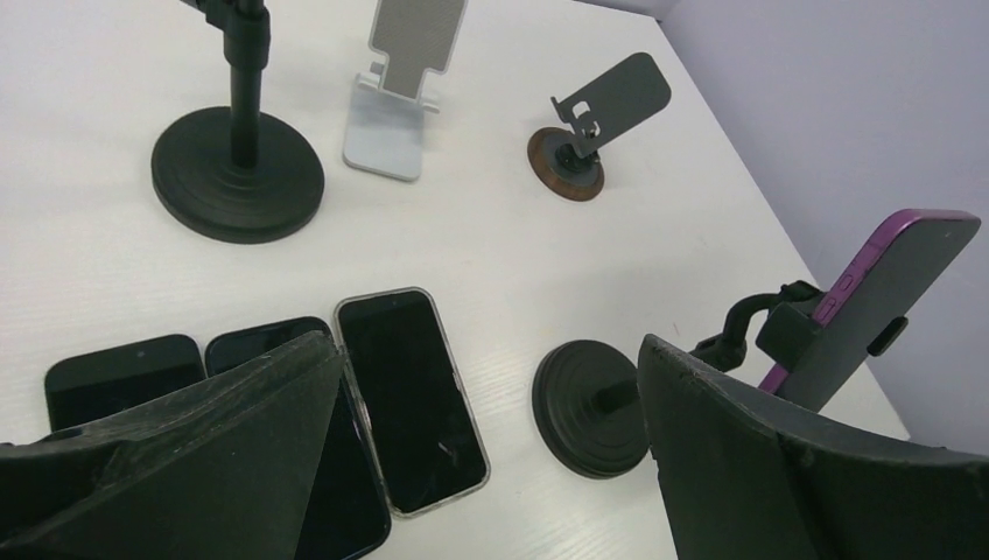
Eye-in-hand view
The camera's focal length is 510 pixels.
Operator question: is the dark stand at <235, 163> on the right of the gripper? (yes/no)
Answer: no
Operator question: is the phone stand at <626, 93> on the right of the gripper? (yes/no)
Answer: yes
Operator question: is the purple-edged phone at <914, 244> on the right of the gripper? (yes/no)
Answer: yes
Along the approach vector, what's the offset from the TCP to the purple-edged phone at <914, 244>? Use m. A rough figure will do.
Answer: 0.06 meters
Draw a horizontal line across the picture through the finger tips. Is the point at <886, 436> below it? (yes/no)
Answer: yes
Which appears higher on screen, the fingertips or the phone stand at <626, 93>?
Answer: the phone stand at <626, 93>
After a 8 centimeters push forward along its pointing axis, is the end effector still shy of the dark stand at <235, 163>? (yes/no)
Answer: yes
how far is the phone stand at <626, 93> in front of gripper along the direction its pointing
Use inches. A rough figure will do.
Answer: 14 inches
